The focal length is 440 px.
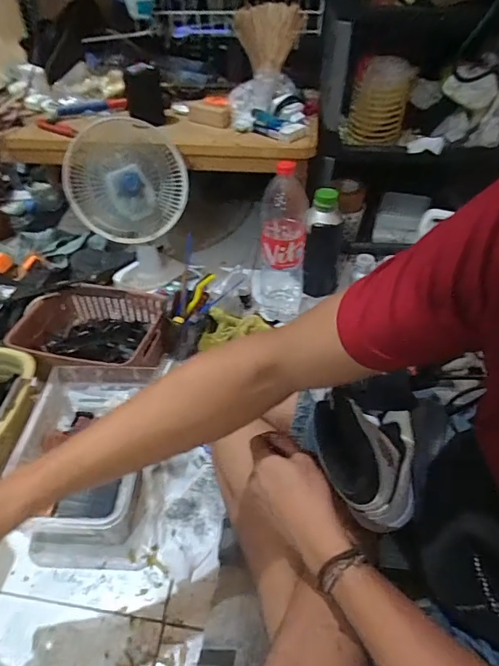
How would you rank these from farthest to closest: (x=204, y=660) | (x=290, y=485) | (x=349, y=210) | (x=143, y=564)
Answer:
(x=349, y=210) → (x=143, y=564) → (x=204, y=660) → (x=290, y=485)

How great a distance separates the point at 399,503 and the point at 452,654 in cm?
12.6

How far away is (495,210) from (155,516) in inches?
22.61

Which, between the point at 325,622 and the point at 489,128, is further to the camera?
the point at 489,128

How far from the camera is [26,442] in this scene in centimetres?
60.8

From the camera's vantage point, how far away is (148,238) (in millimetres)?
866

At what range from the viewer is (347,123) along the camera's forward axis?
3.156ft

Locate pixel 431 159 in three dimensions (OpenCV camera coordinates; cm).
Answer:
(37.7, -35.9, 90.6)

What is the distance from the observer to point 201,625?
532mm

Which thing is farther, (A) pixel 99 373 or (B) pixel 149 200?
(B) pixel 149 200

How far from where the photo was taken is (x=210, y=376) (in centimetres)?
39.3

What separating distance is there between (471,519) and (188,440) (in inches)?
10.22

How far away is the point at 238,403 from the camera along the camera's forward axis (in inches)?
15.88

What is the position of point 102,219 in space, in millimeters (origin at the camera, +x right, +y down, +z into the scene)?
(-287, -221, 852)

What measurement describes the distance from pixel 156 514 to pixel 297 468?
29.6 cm

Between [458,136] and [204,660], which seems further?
[458,136]

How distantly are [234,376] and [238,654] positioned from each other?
0.32 meters

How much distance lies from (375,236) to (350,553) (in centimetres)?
87.8

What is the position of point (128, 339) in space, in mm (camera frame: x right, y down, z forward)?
(-220, 13, 794)

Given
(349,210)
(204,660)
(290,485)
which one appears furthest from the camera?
(349,210)

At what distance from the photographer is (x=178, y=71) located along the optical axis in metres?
1.14

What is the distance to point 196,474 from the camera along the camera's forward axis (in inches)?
25.37

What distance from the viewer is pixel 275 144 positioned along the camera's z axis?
854 mm
